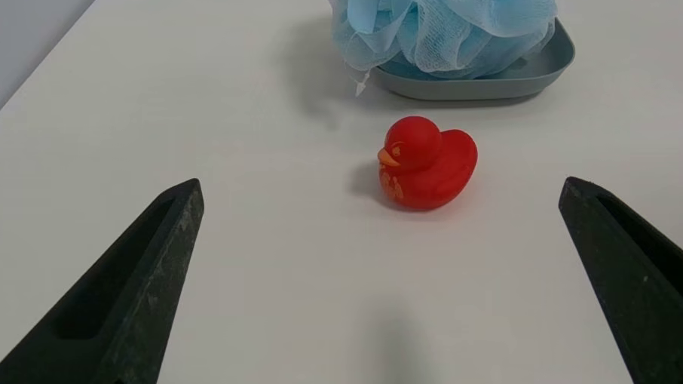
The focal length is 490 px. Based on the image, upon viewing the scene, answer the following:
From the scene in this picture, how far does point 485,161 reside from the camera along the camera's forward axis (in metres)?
0.268

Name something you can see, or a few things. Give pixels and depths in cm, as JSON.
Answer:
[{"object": "red duck", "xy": [427, 163], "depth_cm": 23.3}]

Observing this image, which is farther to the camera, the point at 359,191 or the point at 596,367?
the point at 359,191

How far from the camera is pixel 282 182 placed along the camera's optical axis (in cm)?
26.3

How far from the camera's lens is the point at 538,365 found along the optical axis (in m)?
0.181

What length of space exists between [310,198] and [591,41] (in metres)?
0.253

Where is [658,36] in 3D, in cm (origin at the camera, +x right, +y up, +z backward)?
(23.3, 11.4, -35.8)

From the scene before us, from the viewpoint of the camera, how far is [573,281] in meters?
0.207

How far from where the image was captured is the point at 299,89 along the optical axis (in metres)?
0.331

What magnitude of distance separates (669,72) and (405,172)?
0.712 ft

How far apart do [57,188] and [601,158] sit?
0.987 ft

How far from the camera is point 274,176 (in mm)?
268

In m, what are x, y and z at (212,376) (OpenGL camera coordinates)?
(-0.050, -0.071, -0.185)

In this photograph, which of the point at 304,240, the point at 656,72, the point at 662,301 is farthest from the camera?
the point at 656,72

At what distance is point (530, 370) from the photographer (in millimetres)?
180

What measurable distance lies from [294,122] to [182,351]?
15.8 cm

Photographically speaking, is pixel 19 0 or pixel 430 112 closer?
pixel 430 112

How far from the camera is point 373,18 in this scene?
0.811ft
